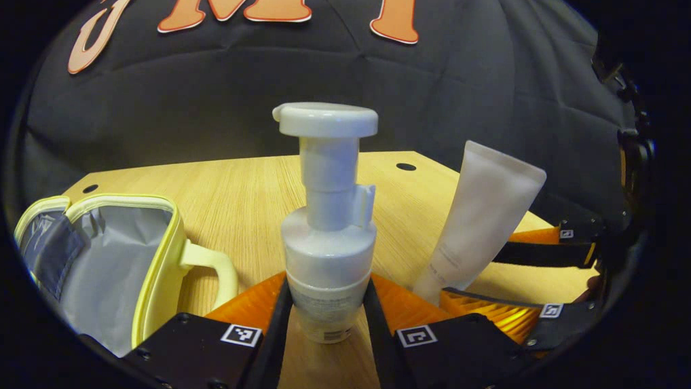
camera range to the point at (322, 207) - 88 mm
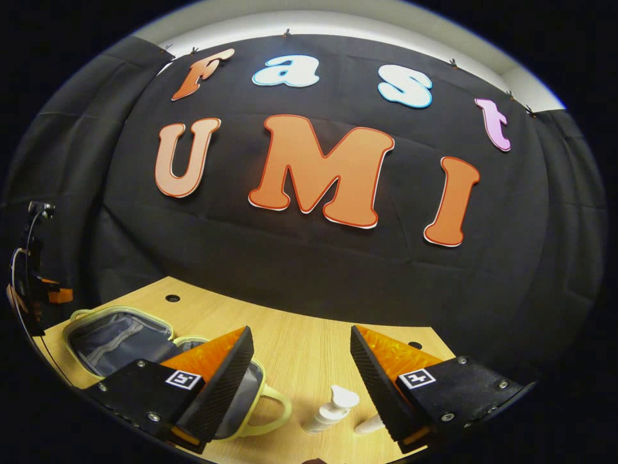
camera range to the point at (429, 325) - 614 mm
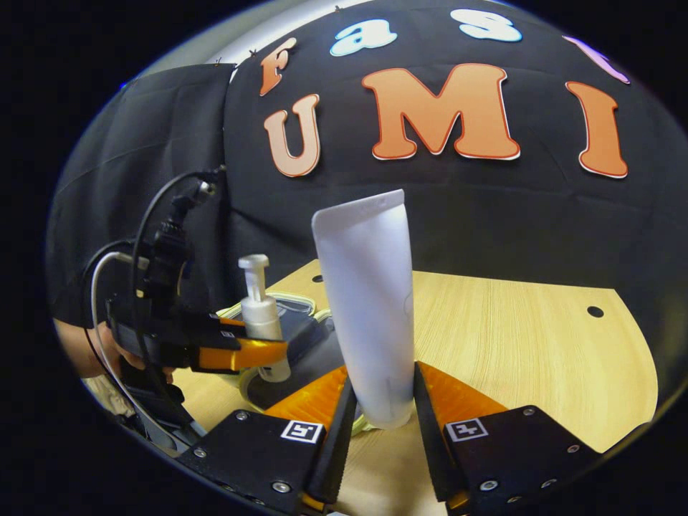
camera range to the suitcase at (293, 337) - 413 mm
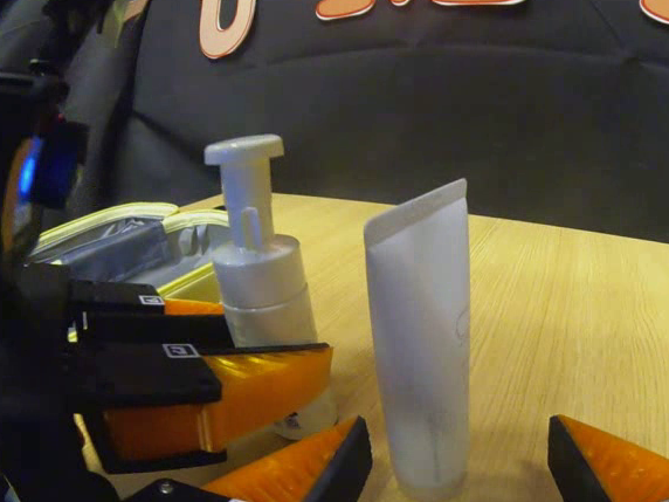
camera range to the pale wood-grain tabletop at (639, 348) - 226 mm
